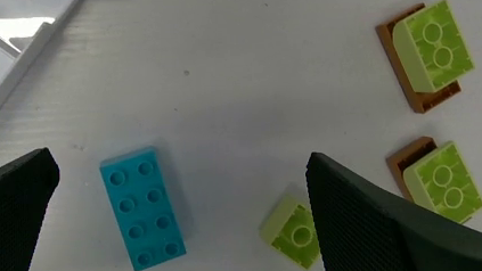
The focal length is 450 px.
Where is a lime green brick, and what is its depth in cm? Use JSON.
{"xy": [429, 41], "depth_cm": 26.0}
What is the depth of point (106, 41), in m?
0.257
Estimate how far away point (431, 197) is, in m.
0.266
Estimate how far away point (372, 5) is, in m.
0.284
